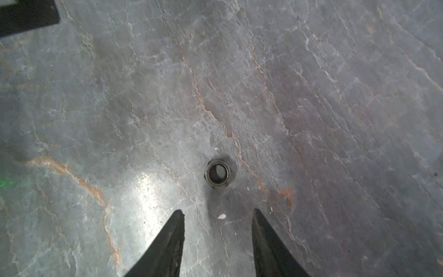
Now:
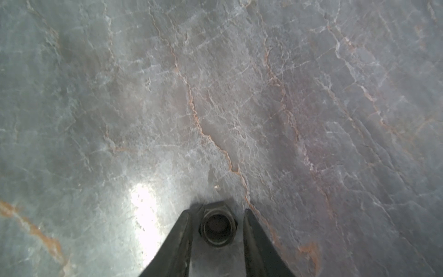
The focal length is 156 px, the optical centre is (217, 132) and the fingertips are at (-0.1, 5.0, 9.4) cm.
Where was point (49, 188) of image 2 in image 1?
[92, 152]
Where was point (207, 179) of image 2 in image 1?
[209, 143]
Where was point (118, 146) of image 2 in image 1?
[141, 120]
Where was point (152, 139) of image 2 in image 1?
[167, 114]
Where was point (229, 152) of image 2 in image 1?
[225, 123]
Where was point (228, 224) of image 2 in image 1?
[225, 171]
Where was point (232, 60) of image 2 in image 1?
[226, 54]
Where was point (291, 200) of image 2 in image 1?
[272, 157]
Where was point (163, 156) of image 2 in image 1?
[176, 126]
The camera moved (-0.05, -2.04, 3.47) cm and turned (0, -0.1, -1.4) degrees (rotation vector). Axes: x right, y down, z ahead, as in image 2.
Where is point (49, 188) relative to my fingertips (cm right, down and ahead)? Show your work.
In image 1: (92, 152)
Lens distortion: small
Corrected for the turn = (92, 152) rotated by (0, 0.1, 1.4) degrees = (92, 149)
Disparity in x = 92 - 49 = 43 px
Pixels from centre = 92 - 217 = -125 px
Depth = (focal length * move right - pixels from centre * move ahead) / disparity = (156 * (-0.05) - (-125) * 3.47) / 43 = (-7.8 - (-433.75)) / 43 = 425.95 / 43 = 9.9 cm
Right of the camera ~ -10.7 cm
Down from the camera ~ 3.4 cm
From the fingertips = (right, down, depth) - fingertips = (-10.7, 3.4, 9.9) - (-0.1, 5.0, 9.4) = (-10.6, -1.6, 0.5) cm
Between the fingers? no
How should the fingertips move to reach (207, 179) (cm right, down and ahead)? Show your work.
In image 1: (209, 143)
Lens distortion: small
Corrected for the turn = (209, 143) rotated by (0, 0.1, 1.4) degrees = (209, 143)
Disparity in y = 143 - 179 = -36 px
Pixels from centre = 143 - 132 = 11 px
Depth = (focal length * move down - pixels from centre * move ahead) / disparity = (156 * (-2.04) - 11 * 3.47) / (-36) = (-318.24 - 38.17) / (-36) = -356.41 / (-36) = 9.9 cm
Right of the camera ~ -0.6 cm
Down from the camera ~ 2.8 cm
From the fingertips = (right, down, depth) - fingertips = (-0.6, 2.8, 9.9) - (-0.1, 5.0, 9.4) = (-0.5, -2.2, 0.5) cm
Between the fingers? maybe
